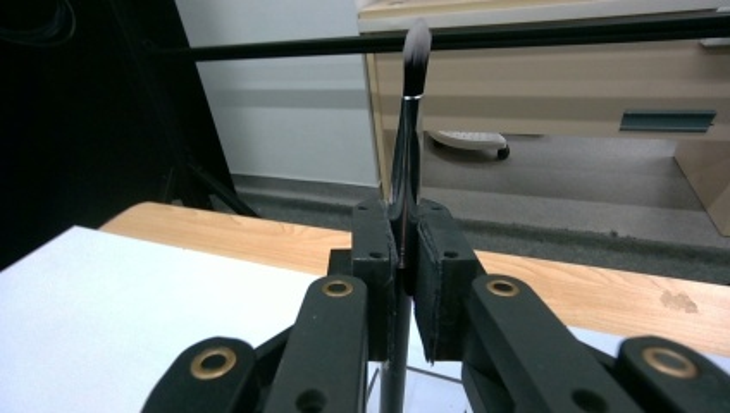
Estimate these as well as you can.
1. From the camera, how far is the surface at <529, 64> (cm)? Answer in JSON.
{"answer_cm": 112.8}
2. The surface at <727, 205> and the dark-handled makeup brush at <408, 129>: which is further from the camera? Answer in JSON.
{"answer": "surface at <727, 205>"}
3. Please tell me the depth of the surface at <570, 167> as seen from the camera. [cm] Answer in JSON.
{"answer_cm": 162.2}
